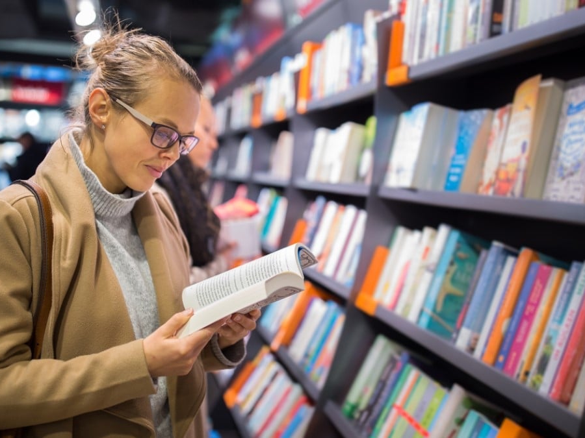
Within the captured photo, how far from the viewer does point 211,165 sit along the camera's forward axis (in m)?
5.77

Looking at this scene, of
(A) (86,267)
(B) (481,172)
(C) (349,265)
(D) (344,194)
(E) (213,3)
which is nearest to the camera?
(A) (86,267)

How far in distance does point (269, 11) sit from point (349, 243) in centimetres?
283

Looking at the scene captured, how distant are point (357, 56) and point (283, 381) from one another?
154cm

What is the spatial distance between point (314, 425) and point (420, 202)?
933mm

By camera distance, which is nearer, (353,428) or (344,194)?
(353,428)

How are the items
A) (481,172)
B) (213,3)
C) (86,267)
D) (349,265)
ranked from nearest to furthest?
(86,267) → (481,172) → (349,265) → (213,3)

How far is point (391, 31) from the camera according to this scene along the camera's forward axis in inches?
74.6

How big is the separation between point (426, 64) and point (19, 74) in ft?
35.2

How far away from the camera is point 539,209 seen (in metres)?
1.21

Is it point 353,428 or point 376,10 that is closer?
point 353,428

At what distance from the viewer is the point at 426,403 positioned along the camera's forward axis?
162cm

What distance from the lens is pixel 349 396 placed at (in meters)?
1.97

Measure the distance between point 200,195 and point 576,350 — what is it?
1260 mm

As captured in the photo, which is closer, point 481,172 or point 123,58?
point 123,58

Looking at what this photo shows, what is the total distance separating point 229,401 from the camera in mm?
3035

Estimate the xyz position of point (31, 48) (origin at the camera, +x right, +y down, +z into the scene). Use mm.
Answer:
(-4774, -3116, 10018)

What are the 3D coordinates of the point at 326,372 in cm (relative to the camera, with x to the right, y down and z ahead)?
(13, 58, 205)

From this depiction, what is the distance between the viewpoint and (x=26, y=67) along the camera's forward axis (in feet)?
32.5

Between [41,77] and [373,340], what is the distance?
10.4 metres

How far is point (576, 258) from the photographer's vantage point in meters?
1.52

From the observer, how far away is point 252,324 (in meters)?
1.22

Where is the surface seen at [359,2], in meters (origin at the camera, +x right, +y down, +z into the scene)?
(0.33, -1.07, 2.71)
